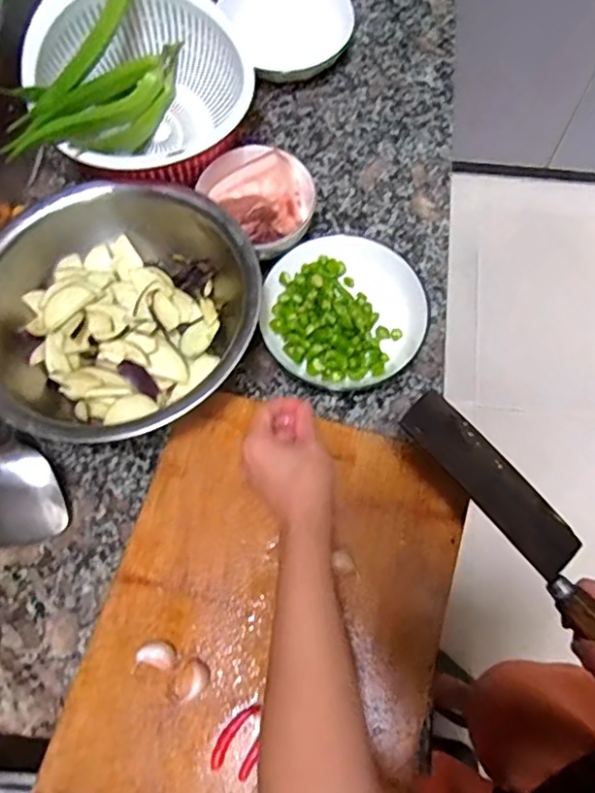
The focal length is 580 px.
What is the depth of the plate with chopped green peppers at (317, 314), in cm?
61.2
